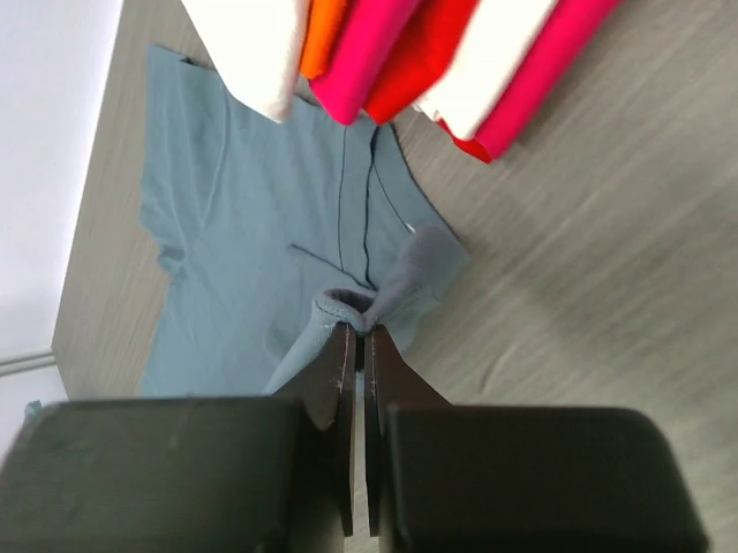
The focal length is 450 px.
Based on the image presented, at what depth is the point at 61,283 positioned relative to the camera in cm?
80.2

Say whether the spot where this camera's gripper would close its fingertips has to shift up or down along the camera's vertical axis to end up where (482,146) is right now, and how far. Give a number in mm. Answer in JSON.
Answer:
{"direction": "up", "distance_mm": 78}

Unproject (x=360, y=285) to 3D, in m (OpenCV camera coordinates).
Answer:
(-0.007, 0.006, 0.303)

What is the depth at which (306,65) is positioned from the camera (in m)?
0.167

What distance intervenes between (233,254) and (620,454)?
0.397 meters

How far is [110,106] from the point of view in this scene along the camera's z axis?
0.561m

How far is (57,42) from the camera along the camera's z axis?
20.10 inches

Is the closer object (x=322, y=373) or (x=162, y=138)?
(x=322, y=373)

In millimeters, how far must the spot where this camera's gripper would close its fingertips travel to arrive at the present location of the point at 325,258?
179

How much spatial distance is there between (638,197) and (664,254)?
0.026 metres

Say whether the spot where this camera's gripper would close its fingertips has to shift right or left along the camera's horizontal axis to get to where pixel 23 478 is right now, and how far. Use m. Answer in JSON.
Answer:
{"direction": "left", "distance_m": 0.021}

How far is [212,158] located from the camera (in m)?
0.407

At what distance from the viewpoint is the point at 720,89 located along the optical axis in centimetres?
16.8

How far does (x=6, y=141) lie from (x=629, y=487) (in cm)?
73.9

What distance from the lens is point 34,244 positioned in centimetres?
70.6

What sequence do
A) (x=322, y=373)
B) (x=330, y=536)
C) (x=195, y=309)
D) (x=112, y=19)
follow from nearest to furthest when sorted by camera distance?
1. (x=330, y=536)
2. (x=322, y=373)
3. (x=195, y=309)
4. (x=112, y=19)

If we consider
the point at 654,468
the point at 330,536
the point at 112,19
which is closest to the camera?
the point at 654,468

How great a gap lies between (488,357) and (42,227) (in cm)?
73.3

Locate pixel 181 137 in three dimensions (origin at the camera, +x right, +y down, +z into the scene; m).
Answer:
(-0.185, -0.135, 0.438)

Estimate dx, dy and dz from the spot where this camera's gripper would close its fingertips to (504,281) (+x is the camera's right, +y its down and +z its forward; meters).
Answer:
(0.072, -0.015, 0.085)

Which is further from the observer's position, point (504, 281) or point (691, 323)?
point (504, 281)

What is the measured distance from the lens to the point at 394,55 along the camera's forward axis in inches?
6.87

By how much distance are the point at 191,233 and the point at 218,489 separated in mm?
456

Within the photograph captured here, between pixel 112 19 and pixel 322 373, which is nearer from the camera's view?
pixel 322 373

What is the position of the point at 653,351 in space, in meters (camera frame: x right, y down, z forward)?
(0.121, 0.033, 0.192)

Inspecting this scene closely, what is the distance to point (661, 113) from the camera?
180mm

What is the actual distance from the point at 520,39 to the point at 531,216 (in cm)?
8.6
